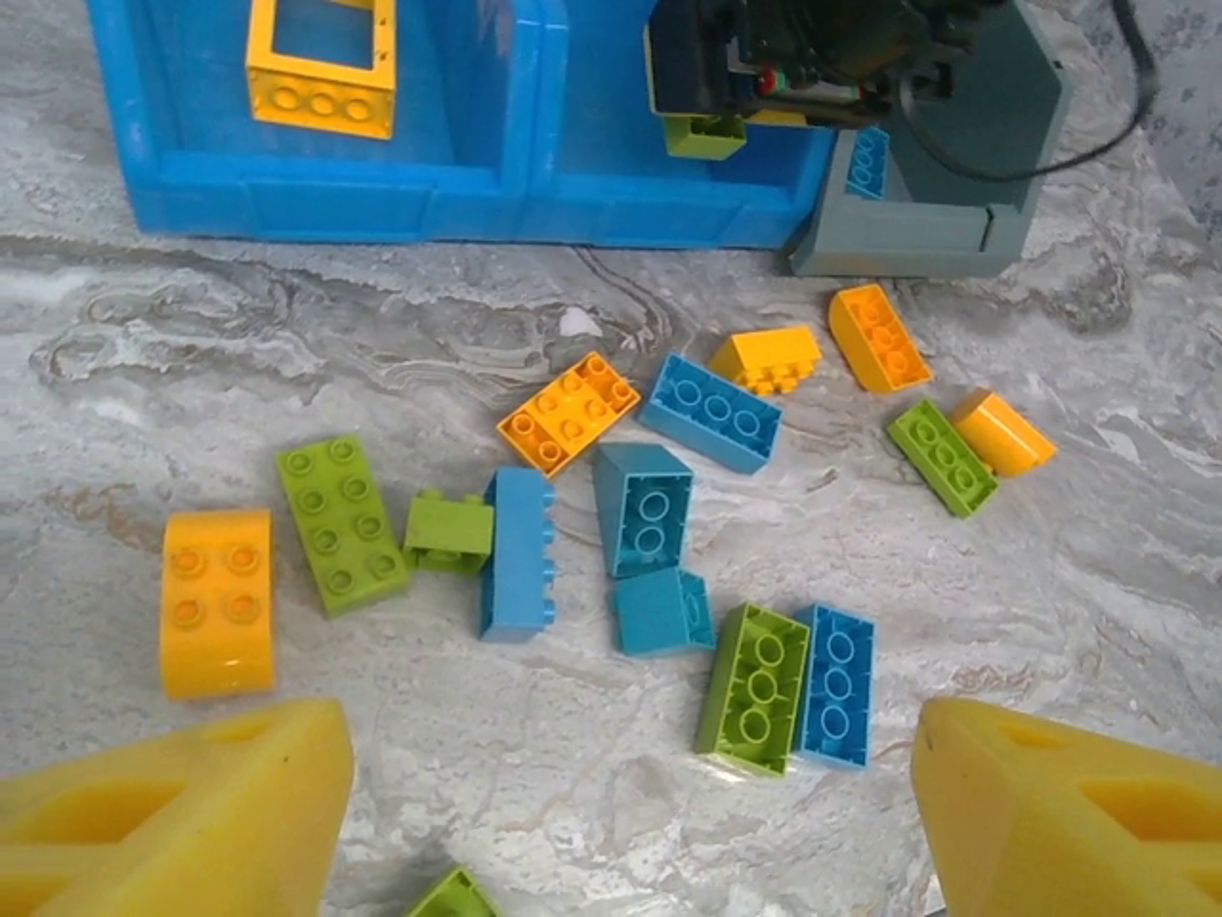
Please estimate how far the green lego @ (x=749, y=717) lies from the blue bin @ (x=210, y=170).
A: 0.298 m
B: 0.091 m
C: 0.165 m
=> A
What's the actual width across the green lego @ (x=749, y=717)?
A: 0.025 m
B: 0.037 m
C: 0.017 m
=> B
how far between the grey bin @ (x=940, y=224) and the orange lego @ (x=218, y=650)
A: 0.614 m
B: 0.399 m
=> B
At what distance from the camera does the blue bin @ (x=210, y=170) appear?
A: 0.135 m
B: 0.278 m
C: 0.032 m
D: 0.066 m
=> B
Please tell me how long the orange lego @ (x=218, y=650) is.
A: 0.059 m
B: 0.040 m
C: 0.086 m
=> A
Compute the real length of the green lego @ (x=749, y=717).
A: 0.200 m
B: 0.064 m
C: 0.093 m
D: 0.137 m
=> B
